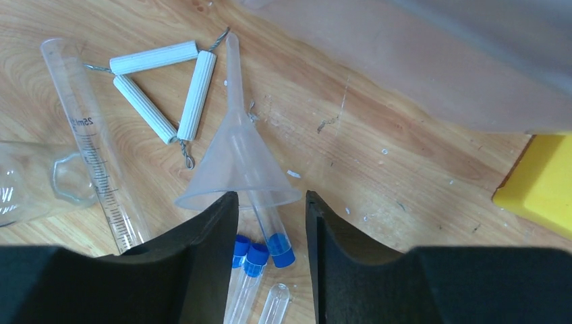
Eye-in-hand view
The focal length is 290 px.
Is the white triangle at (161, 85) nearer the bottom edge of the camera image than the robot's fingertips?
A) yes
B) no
B) no
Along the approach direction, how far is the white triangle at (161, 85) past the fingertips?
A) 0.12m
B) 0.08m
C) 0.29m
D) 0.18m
B) 0.08m
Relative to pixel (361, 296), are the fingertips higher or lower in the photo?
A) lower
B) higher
B) higher
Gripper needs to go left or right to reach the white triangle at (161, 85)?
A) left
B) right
A) left
